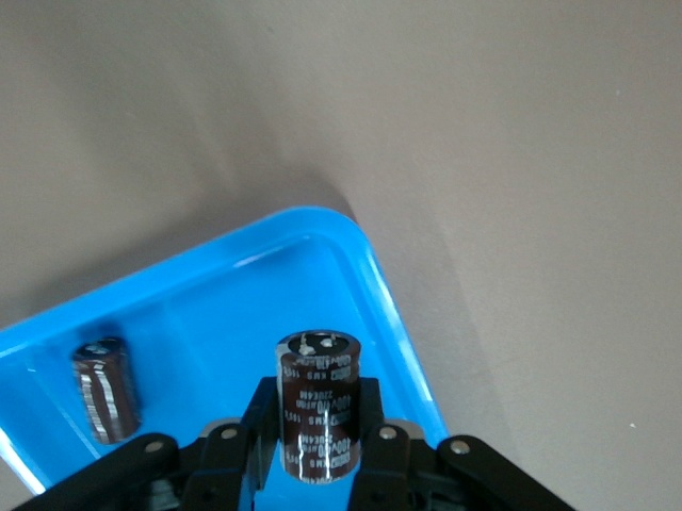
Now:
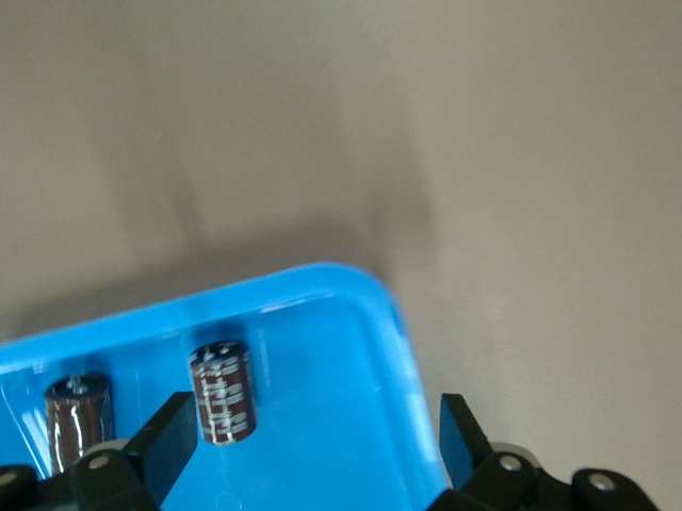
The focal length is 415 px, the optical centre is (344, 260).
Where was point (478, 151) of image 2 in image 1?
[421, 89]
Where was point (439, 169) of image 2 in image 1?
[388, 110]
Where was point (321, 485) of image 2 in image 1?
hidden
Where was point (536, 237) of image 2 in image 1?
[480, 161]
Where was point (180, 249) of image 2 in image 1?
[168, 214]
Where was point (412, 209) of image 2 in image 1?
[370, 149]
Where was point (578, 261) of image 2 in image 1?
[518, 177]
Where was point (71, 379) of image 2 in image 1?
[91, 343]
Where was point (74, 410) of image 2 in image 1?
[99, 369]
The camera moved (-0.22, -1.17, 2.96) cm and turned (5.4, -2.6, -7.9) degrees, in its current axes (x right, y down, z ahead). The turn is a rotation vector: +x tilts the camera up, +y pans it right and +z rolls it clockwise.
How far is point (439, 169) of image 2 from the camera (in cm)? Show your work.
Match in image 1: (388, 110)
Lens distortion: small
With the camera's turn undone = (388, 110) rotated by (-5.4, 2.6, 7.9) degrees = (423, 160)
Shift in x = 423 − 439 = -16 px
Pixels from centre = 423 − 344 = 79 px
Depth = (focal length × move right − pixels from centre × move ahead) / shift = (415 × (-0.22) − 79 × 2.96) / (-16) = (-91.3 − 233.84) / (-16) = -325.14 / (-16) = 20.3 cm
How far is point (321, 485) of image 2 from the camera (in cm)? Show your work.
Match in image 1: hidden, so can't triangulate
Depth ≈ 24.4 cm
